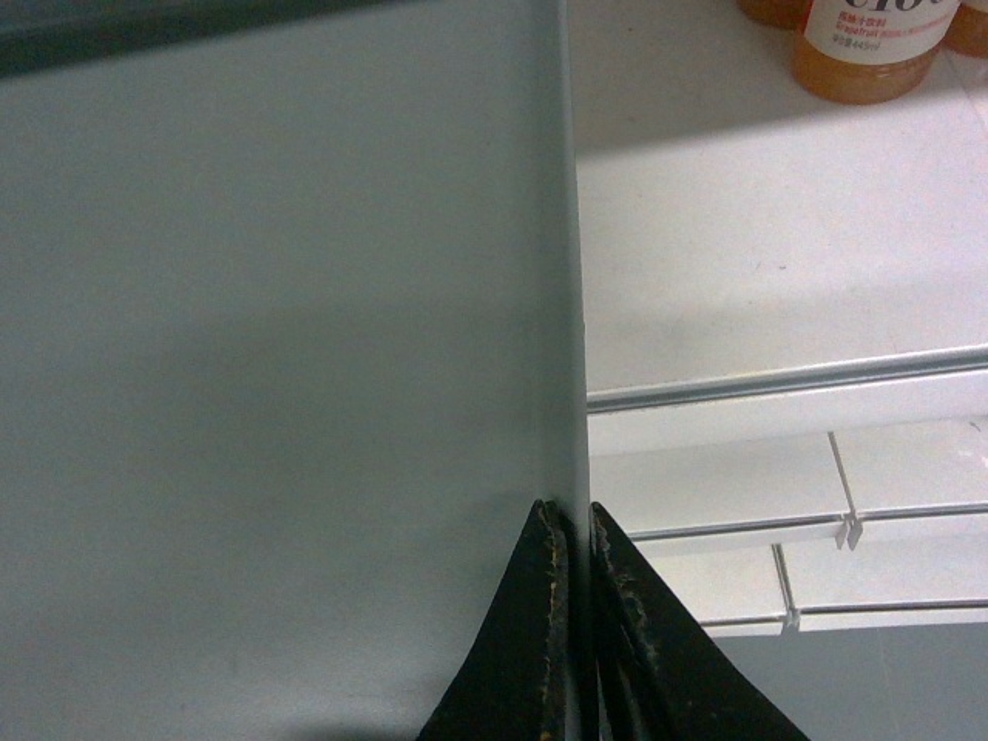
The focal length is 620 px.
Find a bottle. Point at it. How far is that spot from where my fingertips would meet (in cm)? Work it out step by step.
Where the fingertips would meet: pixel (560, 517), depth ≈ 10.1 cm
Bottle: pixel (872, 47), depth ≈ 27.2 cm
Ahead = object depth − fingertip depth = 27.2 − 10.1 = 17.1 cm
Right of the fingertips ≈ 15.3 cm
Down from the fingertips ≈ -16.9 cm
Total distance = √(ahead² + right² + down²) = √(17.1² + 15.3² + (-16.9)²) = 28.5 cm
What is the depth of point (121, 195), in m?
0.15
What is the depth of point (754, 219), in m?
0.28
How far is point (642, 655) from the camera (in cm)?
6.8
